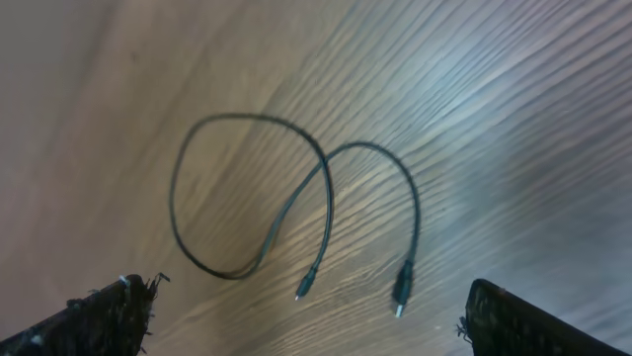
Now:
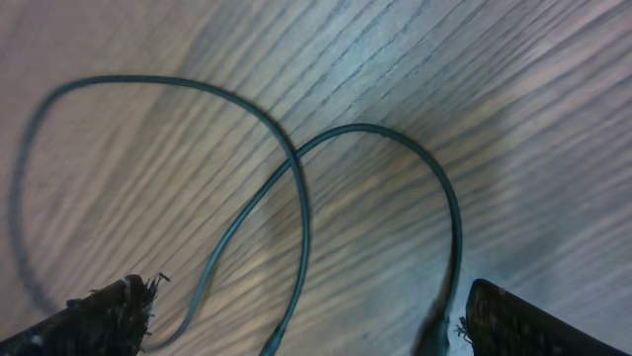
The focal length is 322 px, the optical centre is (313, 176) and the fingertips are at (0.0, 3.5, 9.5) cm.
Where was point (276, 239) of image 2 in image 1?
[313, 211]
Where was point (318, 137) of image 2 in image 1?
[337, 150]
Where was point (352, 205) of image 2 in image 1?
[356, 190]
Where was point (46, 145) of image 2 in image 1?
[192, 153]
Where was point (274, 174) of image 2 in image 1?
[312, 171]
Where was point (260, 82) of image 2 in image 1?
[306, 118]
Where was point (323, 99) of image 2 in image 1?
[340, 128]
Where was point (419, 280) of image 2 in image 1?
[396, 238]
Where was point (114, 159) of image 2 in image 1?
[226, 161]
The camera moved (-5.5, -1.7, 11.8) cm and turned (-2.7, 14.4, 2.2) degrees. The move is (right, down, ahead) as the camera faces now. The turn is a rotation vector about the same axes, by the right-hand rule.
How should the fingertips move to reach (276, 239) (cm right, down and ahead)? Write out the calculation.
In image 1: (313, 211)
Lens distortion: small
Without the rotation = (313, 211) rotated by (2.7, -14.4, -2.2) degrees = (232, 198)
Shift in x = 232 − 276 = -44 px
Pixels from centre = 232 − 313 = -81 px
Depth = (focal length × move right − pixels from centre × move ahead) ÷ shift = (322 × (-5.5) − (-81) × 11.8) ÷ (-44) = (-1771 − (-955.8)) ÷ (-44) = -815.2 ÷ (-44) = 18.5 cm
Right of the camera = (x − centre x) × depth ÷ focal length = (276 − 313) × 18.5 ÷ 322 = -2.1 cm
Down from the camera = (y − centre y) × depth ÷ focal length = (239 − 176) × 18.5 ÷ 322 = 3.6 cm
Offset = (right, down, depth) − fingertips = (-2.1, 3.6, 18.5) − (0.0, 3.5, 9.5) = (-2.1, 0.1, 9.0) cm
Between the fingers? no
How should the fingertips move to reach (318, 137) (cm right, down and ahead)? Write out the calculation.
In image 1: (337, 150)
Lens distortion: small
Without the rotation = (337, 150) rotated by (2.7, -14.4, -2.2) degrees = (254, 135)
Shift in x = 254 − 318 = -64 px
Pixels from centre = 254 − 313 = -59 px
Depth = (focal length × move right − pixels from centre × move ahead) ÷ shift = (322 × (-5.5) − (-59) × 11.8) ÷ (-64) = (-1771 − (-696.2)) ÷ (-64) = -1074.8 ÷ (-64) = 16.8 cm
Right of the camera = (x − centre x) × depth ÷ focal length = (318 − 313) × 16.8 ÷ 322 = 0.3 cm
Down from the camera = (y − centre y) × depth ÷ focal length = (137 − 176) × 16.8 ÷ 322 = -2.0 cm
Offset = (right, down, depth) − fingertips = (0.3, -2.0, 16.8) − (0.0, 3.5, 9.5) = (0.3, -5.5, 7.3) cm
Between the fingers? no
